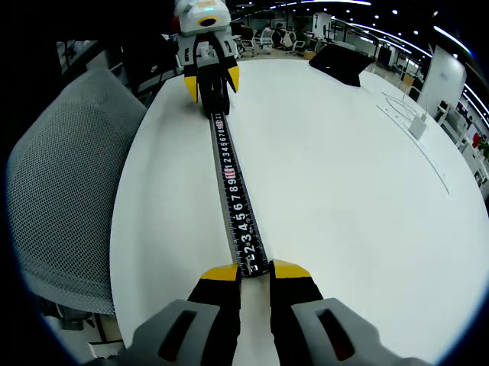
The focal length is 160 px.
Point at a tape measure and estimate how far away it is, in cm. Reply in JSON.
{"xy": [248, 253], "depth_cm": 12.0}
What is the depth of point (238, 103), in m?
0.28
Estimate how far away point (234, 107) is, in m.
0.27
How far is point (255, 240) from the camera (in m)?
0.13
